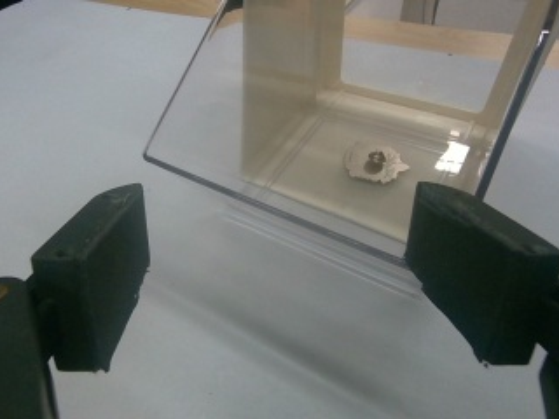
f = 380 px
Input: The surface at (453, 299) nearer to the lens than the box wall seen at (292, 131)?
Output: Yep
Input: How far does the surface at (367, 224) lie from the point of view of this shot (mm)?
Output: Approximately 227 millimetres
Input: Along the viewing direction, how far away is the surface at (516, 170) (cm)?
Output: Approximately 25.5 centimetres
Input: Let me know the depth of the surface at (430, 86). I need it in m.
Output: Approximately 0.324 metres
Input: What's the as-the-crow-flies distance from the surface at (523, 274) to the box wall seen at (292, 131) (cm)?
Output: Approximately 22.2 centimetres
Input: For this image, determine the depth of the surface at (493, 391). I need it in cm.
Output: Approximately 16.7 centimetres
